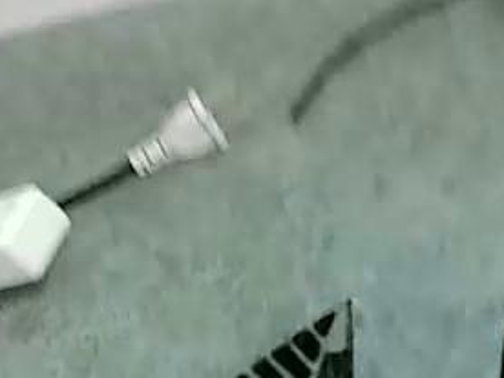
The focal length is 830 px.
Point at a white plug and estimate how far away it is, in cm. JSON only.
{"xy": [187, 134], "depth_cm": 34.0}
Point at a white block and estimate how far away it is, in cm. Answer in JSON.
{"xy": [0, 240], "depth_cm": 28.9}
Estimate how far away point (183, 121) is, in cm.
33.8
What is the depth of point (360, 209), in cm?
30.5
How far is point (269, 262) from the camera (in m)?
0.296
